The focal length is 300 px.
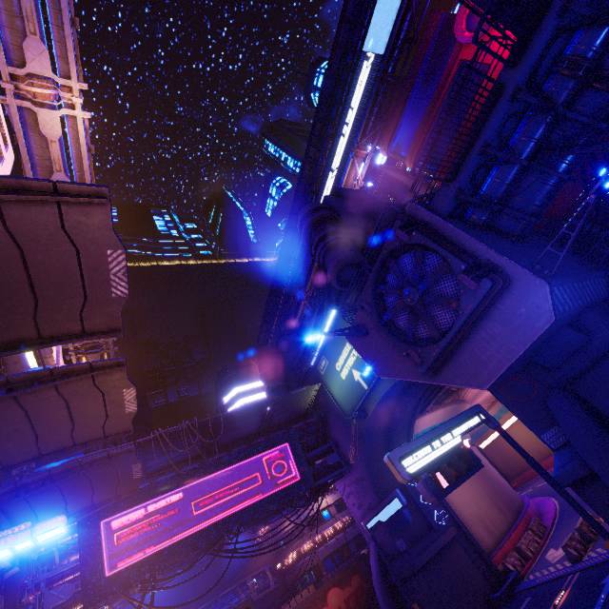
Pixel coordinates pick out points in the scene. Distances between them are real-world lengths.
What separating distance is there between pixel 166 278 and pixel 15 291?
79546 millimetres

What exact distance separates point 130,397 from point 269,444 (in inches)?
606

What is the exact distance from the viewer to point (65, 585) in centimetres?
1555

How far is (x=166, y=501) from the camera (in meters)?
18.6

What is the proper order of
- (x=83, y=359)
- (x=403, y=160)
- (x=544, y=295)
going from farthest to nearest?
(x=403, y=160) > (x=83, y=359) > (x=544, y=295)

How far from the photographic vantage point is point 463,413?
11.3m

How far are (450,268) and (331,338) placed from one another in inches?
589

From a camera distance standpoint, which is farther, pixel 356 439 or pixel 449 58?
pixel 449 58

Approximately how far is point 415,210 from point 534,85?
183 inches

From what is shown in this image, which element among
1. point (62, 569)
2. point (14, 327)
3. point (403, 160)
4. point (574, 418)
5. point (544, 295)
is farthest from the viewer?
point (403, 160)

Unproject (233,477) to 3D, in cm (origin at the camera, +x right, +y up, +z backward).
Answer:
(-485, -1180, -2081)

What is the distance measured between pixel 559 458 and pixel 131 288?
3199 inches

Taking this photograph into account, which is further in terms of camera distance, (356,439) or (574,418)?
(356,439)

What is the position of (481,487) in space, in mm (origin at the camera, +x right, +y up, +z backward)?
(16027, -16543, -27500)

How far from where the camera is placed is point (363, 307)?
1345 cm

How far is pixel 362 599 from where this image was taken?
1416 inches

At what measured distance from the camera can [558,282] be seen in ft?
29.3

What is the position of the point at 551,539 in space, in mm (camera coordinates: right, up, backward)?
(18094, -17188, -22312)

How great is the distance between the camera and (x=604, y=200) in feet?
41.6

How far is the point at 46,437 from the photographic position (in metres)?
9.29

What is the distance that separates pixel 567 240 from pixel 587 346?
10436 mm

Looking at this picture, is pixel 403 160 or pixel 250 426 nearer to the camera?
pixel 250 426

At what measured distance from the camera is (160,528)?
58.5 ft
